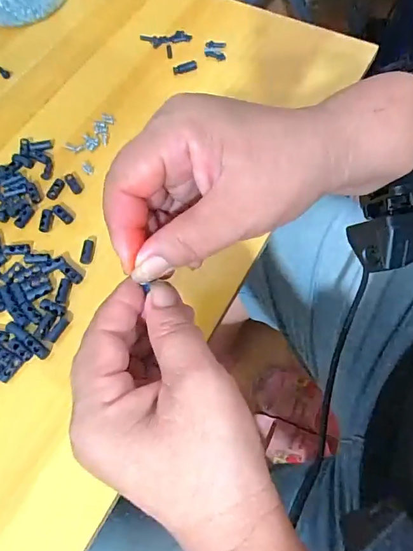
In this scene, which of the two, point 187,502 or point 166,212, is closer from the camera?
point 187,502

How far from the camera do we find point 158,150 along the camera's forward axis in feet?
0.556

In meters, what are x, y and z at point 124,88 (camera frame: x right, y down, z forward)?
(-0.076, -0.172, 0.377)

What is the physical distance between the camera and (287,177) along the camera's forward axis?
171 mm

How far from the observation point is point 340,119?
0.185 m

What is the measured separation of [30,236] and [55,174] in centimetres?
5.9

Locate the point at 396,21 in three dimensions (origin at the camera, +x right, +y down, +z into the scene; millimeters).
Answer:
(267, -357, 575)

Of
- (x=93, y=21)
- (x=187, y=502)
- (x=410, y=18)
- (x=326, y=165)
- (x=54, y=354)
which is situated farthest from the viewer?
(x=410, y=18)

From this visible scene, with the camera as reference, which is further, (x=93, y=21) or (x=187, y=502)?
(x=93, y=21)

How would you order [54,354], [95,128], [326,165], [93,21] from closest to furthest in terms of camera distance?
[326,165] → [54,354] → [95,128] → [93,21]

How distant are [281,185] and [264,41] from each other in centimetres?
30.8

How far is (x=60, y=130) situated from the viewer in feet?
1.190

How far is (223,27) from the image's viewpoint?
1.350 ft

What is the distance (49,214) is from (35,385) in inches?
5.25

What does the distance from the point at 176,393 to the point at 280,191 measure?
0.093 meters

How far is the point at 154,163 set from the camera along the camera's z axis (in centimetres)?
17.1

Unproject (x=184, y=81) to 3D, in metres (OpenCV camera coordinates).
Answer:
(-0.021, -0.185, 0.390)

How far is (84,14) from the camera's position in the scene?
0.409 m

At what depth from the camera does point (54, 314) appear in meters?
0.290

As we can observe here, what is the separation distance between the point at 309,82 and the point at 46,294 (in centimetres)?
30.8

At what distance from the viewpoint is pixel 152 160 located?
0.559ft

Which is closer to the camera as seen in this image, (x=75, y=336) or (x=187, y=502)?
(x=187, y=502)

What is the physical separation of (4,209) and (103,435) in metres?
0.240
